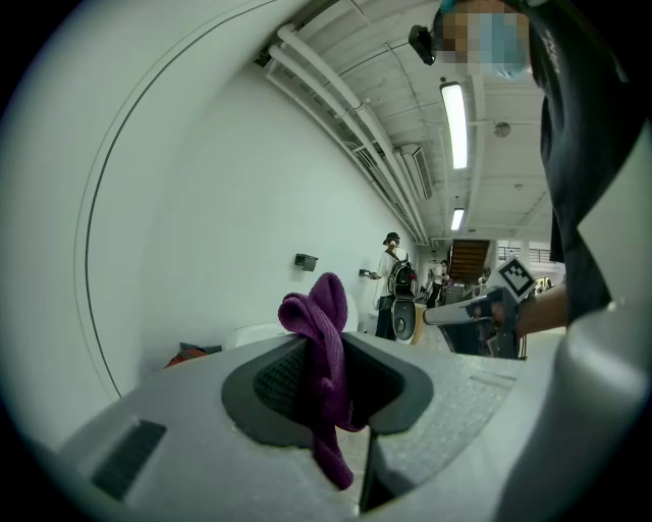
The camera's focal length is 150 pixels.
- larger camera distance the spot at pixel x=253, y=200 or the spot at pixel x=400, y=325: The spot at pixel x=400, y=325.
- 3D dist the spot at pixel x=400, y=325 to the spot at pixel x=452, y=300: 328.5 centimetres.
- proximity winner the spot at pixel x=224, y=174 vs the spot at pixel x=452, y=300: The spot at pixel x=224, y=174.
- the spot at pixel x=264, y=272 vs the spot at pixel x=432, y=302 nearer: The spot at pixel x=264, y=272.
